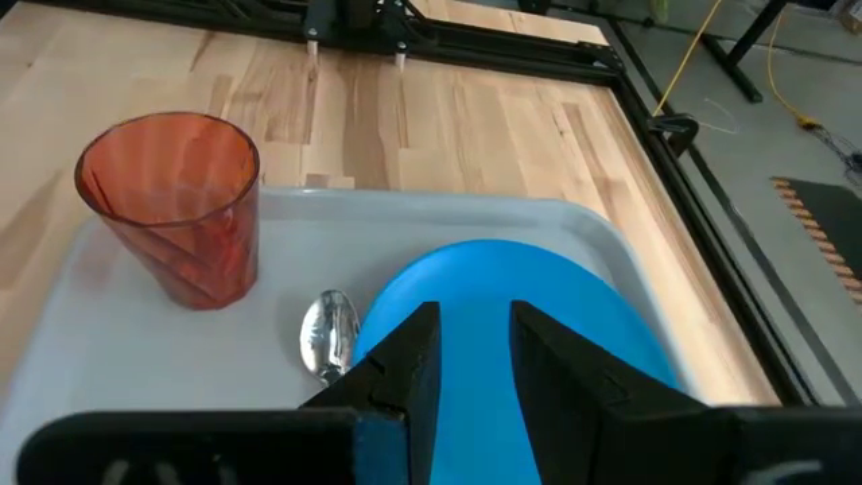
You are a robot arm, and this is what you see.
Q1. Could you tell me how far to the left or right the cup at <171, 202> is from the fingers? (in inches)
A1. 7.3 in left

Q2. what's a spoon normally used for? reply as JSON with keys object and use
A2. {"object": "spoon", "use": "scooping, stirring and eating food"}

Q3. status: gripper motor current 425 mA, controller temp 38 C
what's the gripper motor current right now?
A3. The gripper motor current is 425 mA.

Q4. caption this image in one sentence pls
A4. A black gripper is over a grey tray holding a red tumbler, a metal spoon and a round blue plate.

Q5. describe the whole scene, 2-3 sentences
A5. A grey tray sits on a light wooden table with a translucent red cup, a shiny spoon and a blue plate on it. Black gripper fingers reach in from the bottom of the frame. Black rails run along the table edges, and a grey floor with a dark, stripe-edged mat is visible on the right.

